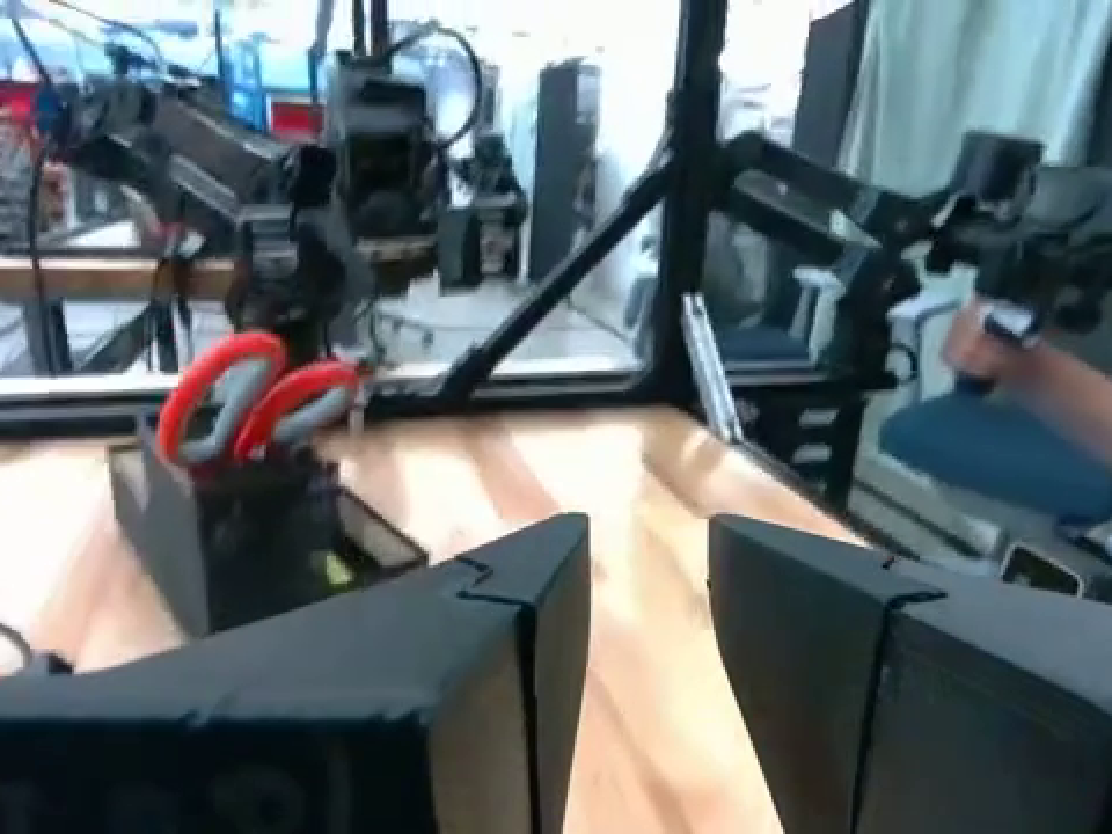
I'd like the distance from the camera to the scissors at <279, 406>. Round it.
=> Looks like 12 in.
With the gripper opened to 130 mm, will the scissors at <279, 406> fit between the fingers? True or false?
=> True.
